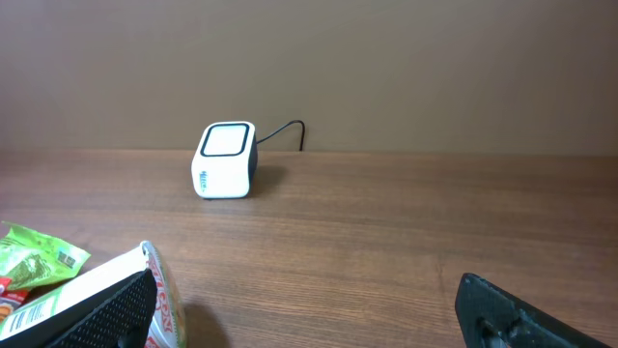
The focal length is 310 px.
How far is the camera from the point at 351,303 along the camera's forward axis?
303 millimetres

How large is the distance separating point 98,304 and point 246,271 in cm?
29.2

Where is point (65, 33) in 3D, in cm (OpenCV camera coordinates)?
(-47.1, -27.2, 60.6)

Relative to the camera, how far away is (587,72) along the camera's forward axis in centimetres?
49.3

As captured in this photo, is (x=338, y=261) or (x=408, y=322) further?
(x=338, y=261)

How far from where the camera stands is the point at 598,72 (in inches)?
19.33

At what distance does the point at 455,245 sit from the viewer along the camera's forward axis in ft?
1.209

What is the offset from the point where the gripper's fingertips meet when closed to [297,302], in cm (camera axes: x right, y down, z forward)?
(-0.8, 9.2, 21.3)

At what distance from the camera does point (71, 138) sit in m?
0.727

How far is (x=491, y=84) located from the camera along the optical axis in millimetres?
524

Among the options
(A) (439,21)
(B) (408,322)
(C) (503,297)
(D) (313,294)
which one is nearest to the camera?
(C) (503,297)

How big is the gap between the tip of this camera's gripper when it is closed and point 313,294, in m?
0.237

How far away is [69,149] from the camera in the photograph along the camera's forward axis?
2.421 feet

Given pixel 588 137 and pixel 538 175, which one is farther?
pixel 588 137

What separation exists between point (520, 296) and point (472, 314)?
0.910ft

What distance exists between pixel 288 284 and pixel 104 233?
0.280m

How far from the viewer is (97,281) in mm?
234

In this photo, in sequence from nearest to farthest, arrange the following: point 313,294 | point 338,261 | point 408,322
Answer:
point 408,322 < point 313,294 < point 338,261

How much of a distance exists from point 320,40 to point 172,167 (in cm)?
36.5

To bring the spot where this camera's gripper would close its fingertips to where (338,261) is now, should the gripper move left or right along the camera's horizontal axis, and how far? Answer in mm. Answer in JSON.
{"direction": "right", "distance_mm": 37}

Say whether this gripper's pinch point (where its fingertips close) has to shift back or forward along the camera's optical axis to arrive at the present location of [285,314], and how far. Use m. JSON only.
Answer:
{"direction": "forward", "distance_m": 0.201}

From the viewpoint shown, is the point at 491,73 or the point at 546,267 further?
the point at 491,73

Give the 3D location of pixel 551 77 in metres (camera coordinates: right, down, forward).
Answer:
(0.400, -0.154, 0.504)

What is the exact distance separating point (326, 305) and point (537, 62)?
0.505m

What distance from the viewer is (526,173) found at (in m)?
0.509

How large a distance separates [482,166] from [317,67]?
0.336 meters

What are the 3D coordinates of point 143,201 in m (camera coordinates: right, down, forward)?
(-0.261, 0.046, 0.501)
